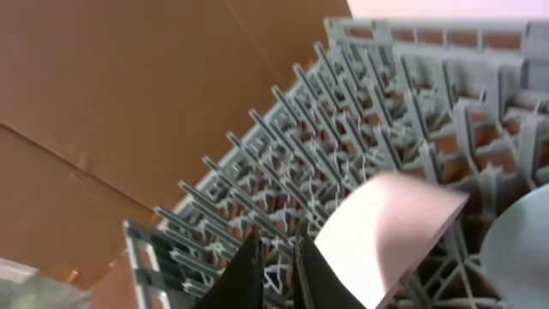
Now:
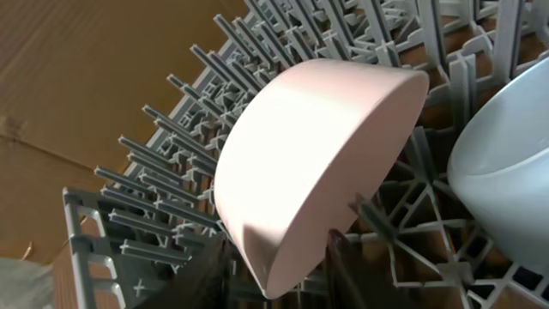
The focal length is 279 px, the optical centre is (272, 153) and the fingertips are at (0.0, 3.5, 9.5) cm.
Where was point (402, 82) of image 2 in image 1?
[458, 205]
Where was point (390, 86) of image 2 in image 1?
[450, 208]
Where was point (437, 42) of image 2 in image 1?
[468, 141]
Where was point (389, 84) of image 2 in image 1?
[448, 207]
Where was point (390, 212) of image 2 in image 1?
[425, 283]
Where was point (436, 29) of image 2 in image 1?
[468, 131]
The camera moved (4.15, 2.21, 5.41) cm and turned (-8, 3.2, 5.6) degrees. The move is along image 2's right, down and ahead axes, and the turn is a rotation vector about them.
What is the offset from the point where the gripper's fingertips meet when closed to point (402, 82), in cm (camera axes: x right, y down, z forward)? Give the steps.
Same point in image 1: (458, 205)
Lens distortion: small
Without the rotation = (458, 205) rotated by (8, -3.2, -5.6) degrees = (436, 148)
Parallax in y = 148 - 82 = 66 px
Pixels from centre = 148 - 153 = -5 px
Depth = (focal length * move down - pixels from centre * move ahead) / parallax = (279 * 2.21 - (-5) * 5.41) / 66 = (616.59 - (-27.05)) / 66 = 643.64 / 66 = 9.8 cm
Right of the camera = (x - centre x) * depth / focal length = (402 - 272) * 9.8 / 279 = 4.6 cm
Down from the camera = (y - centre y) * depth / focal length = (82 - 153) * 9.8 / 279 = -2.5 cm
From the fingertips = (right, down, depth) - fingertips = (4.6, -2.5, 9.8) - (0.0, 3.5, 9.5) = (4.6, -6.0, 0.3) cm
Between the fingers? no
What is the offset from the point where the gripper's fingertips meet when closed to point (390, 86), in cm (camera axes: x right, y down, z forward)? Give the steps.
Same point in image 1: (450, 208)
Lens distortion: small
Without the rotation = (450, 208) rotated by (8, -3.2, -5.6) degrees = (429, 151)
Parallax in y = 151 - 86 = 65 px
Pixels from centre = 151 - 153 = -2 px
Depth = (focal length * move down - pixels from centre * move ahead) / parallax = (279 * 2.21 - (-2) * 5.41) / 65 = (616.59 - (-10.82)) / 65 = 627.41 / 65 = 9.7 cm
Right of the camera = (x - centre x) * depth / focal length = (390 - 272) * 9.7 / 279 = 4.1 cm
Down from the camera = (y - centre y) * depth / focal length = (86 - 153) * 9.7 / 279 = -2.3 cm
From the fingertips = (right, down, depth) - fingertips = (4.1, -2.3, 9.7) - (0.0, 3.5, 9.5) = (4.1, -5.8, 0.2) cm
Between the fingers? no
